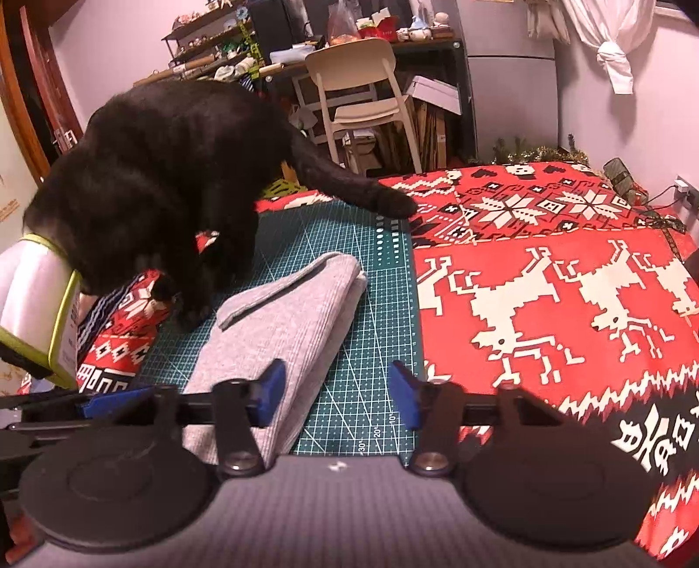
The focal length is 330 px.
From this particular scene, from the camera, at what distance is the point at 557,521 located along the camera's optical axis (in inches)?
1.23

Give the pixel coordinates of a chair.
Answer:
[363,88]

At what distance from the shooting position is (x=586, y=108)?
1035 millimetres

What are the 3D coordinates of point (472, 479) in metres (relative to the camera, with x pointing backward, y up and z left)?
(-0.046, -0.034, -0.024)

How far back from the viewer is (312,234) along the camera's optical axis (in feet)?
1.41

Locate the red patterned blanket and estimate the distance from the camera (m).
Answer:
[546, 284], 0.261 m

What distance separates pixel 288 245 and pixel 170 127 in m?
0.22

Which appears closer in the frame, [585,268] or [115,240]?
[115,240]

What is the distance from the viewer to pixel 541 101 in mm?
1201

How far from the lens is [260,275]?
388mm

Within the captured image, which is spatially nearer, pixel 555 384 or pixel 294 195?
pixel 555 384

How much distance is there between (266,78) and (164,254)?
4.695ft

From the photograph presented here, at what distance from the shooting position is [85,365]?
342 millimetres

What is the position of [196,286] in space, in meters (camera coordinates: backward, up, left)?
(-0.336, 0.002, 0.156)

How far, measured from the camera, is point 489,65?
44.82 inches

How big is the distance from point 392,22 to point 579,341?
5.288ft

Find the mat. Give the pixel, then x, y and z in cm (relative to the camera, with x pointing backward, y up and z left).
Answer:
(376, 332), at (-27.7, -3.9, -3.4)

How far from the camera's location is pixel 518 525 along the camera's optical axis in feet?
0.11

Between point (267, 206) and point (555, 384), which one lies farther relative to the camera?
point (267, 206)

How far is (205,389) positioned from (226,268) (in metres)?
0.20
